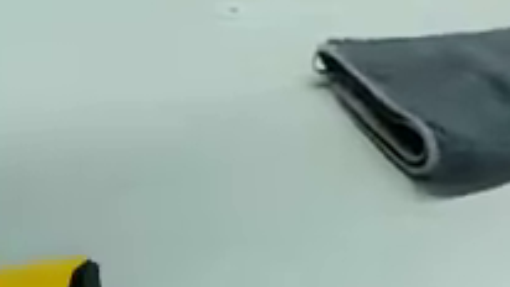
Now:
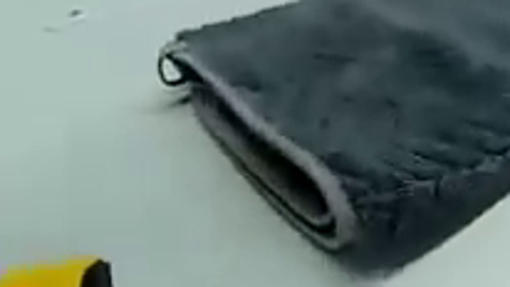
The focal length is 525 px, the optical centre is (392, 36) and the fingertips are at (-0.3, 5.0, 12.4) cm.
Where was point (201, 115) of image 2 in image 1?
[339, 94]
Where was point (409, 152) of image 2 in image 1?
[478, 131]
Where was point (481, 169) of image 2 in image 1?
out of view
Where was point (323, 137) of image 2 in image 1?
[426, 112]
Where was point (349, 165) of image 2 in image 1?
[441, 128]
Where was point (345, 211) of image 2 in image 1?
[434, 152]
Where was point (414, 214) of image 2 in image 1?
[476, 163]
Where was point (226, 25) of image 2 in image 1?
[365, 42]
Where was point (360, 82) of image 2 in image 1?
[453, 91]
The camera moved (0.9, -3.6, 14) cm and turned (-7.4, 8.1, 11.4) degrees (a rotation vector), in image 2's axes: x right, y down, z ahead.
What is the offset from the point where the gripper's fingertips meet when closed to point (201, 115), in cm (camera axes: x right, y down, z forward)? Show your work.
In image 1: (339, 94)
Lens distortion: too large to triangulate
Estimated depth ≈ 27.1 cm
Right of the camera ≈ -10.4 cm
Down from the camera ≈ 4.3 cm
From the fingertips = (right, down, depth) - fingertips = (-10.4, 4.3, 27.1) - (-0.3, 5.0, 12.4) = (-10.1, -0.7, 14.7) cm
Between the fingers? no
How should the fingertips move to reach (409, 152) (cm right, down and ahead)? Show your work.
In image 1: (478, 131)
Lens distortion: small
With the camera's turn undone = (478, 131) rotated by (7.4, -8.1, -11.4) degrees = (413, 51)
Parallax in y = 51 - 152 = -101 px
Pixels from centre = 51 - 36 = 15 px
Depth = (focal length × move down - pixels from centre × move ahead) / parallax = (525 × (-3.6) - 15 × 14) / (-101) = (-1890 - 210) / (-101) = -2100 / (-101) = 20.8 cm
Right of the camera = (x - centre x) × depth / focal length = (409 - 392) × 20.8 / 525 = 0.7 cm
Down from the camera = (y - centre y) × depth / focal length = (152 - 36) × 20.8 / 525 = 4.6 cm
From the fingertips = (right, down, depth) - fingertips = (0.7, 4.6, 20.8) - (-0.3, 5.0, 12.4) = (1.0, -0.4, 8.4) cm
Between the fingers? no
